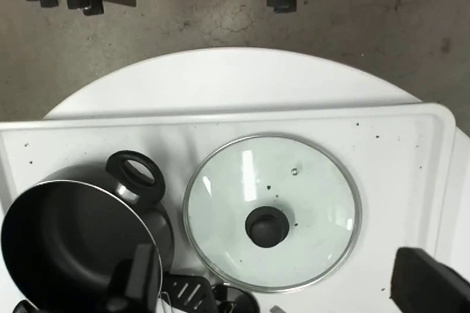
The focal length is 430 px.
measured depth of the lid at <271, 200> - 61.5 cm
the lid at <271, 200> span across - 25.1 cm
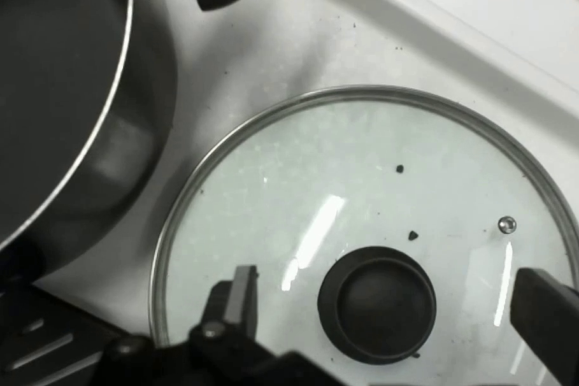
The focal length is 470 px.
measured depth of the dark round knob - 22.1 cm
